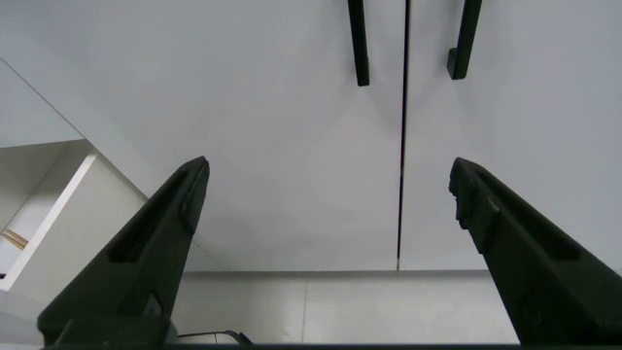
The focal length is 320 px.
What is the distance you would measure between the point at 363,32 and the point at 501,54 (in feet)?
0.43

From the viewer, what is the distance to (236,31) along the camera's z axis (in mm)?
275

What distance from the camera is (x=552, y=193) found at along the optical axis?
0.43 meters

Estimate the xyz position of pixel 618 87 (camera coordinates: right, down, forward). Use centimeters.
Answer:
(29.4, -8.2, 29.9)

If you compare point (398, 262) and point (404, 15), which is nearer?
point (404, 15)

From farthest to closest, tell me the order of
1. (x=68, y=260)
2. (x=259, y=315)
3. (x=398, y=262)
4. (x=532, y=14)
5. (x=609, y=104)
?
(x=259, y=315)
(x=398, y=262)
(x=68, y=260)
(x=609, y=104)
(x=532, y=14)

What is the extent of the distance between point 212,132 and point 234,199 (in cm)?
13.6

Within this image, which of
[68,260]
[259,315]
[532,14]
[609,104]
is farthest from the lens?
[259,315]

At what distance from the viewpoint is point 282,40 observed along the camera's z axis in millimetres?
279

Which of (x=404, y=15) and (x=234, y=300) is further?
(x=234, y=300)

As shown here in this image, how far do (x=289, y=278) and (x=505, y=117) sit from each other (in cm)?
60.7

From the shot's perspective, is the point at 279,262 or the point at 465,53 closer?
the point at 465,53

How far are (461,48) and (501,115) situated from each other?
11.7 centimetres

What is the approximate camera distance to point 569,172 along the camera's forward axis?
0.39m

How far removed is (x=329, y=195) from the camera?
45.4 centimetres

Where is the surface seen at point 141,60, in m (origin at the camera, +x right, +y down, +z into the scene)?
(-0.162, -0.109, 0.303)

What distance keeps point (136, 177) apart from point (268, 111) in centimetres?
24.2

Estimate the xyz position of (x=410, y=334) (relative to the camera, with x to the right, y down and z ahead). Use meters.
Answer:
(0.211, 0.337, 0.655)

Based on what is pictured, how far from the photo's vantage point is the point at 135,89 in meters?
0.33

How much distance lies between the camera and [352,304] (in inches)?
28.10

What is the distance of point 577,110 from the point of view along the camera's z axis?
0.32 meters

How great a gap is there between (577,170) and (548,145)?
2.82 inches

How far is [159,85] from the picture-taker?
1.063 feet
